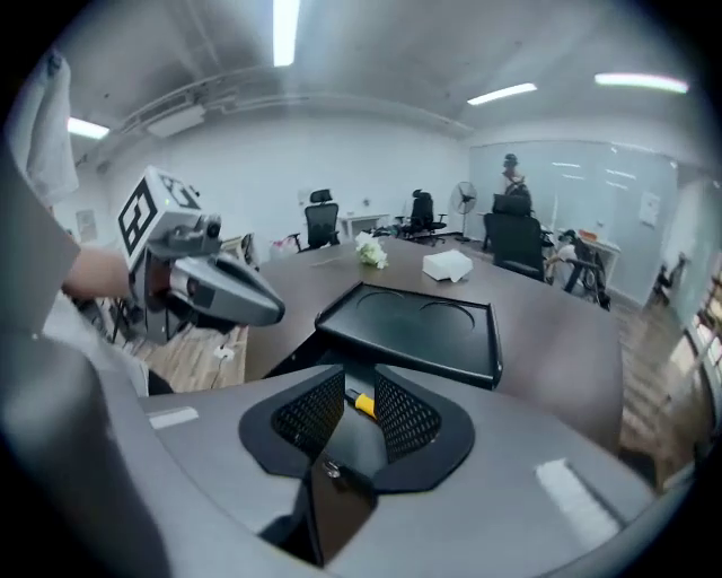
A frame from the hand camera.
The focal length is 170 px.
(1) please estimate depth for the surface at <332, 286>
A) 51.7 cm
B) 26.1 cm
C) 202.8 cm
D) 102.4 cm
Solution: A
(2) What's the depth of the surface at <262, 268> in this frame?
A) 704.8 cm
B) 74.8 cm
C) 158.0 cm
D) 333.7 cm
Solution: B
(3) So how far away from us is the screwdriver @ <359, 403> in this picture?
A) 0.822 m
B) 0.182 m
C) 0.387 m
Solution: B
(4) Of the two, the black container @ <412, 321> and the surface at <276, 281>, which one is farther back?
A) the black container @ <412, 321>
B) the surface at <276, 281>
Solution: B
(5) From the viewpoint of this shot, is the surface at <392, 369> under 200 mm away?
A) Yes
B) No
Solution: A
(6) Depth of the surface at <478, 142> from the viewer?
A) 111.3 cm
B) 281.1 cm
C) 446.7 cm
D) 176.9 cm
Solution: B
